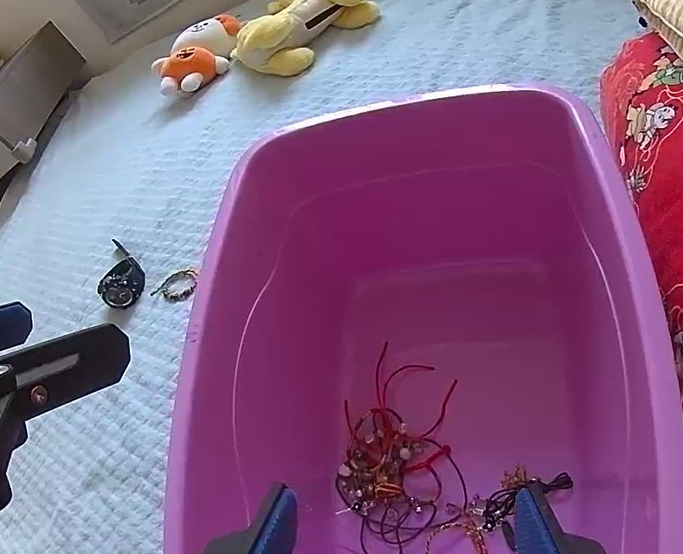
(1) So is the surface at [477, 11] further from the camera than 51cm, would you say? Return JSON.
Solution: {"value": true}
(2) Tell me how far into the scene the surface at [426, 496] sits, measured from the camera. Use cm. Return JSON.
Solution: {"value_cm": 34.6}
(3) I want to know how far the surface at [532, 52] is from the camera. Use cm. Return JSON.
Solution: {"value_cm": 58.6}
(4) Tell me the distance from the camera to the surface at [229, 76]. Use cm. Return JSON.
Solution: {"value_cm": 82.9}
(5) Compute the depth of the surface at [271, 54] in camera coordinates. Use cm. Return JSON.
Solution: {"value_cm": 73.6}
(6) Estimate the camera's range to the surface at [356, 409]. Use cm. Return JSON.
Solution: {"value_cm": 40.9}
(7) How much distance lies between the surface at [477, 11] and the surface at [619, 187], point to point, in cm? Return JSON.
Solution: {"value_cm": 61.5}
